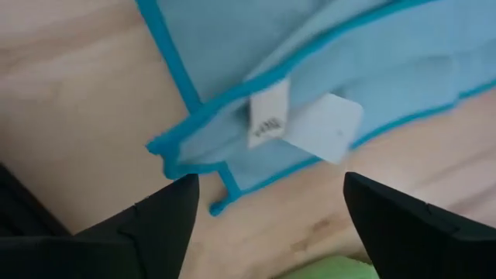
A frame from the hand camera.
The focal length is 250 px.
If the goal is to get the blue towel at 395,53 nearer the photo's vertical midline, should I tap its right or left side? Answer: right
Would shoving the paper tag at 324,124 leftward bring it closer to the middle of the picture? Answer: yes
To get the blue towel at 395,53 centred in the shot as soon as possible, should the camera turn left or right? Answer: right
